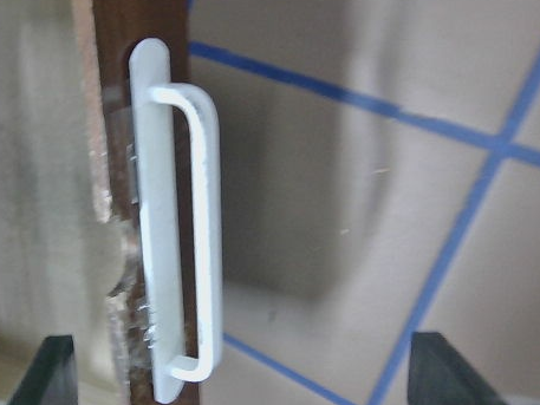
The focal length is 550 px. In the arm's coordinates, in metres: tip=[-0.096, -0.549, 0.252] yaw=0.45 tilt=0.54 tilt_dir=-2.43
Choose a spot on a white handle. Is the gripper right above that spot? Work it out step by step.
White handle: pixel (153, 91)
Going straight down, the gripper lands at: (415, 154)
Error right in the image ≈ -0.088 m
Error up in the image ≈ 0.057 m
Image right, in the arm's axes = (cos(yaw), sin(yaw)) = (cos(0.45), sin(0.45)) = (0.900, 0.435)
Image up, in the arm's axes = (-sin(yaw), cos(yaw)) = (-0.435, 0.900)
Move = error right · image right + error up · image up = -0.088 · (0.900, 0.435) + 0.057 · (-0.435, 0.900) = (-0.104, 0.013) m
Goal = tip + move = (-0.096, -0.549) + (-0.104, 0.013) = (-0.200, -0.536) m
Length of the move = √((-0.104)² + 0.013²) = 0.105 m
Lined up (within 0.02 m)? 0.105 ≥ 0.02, so no
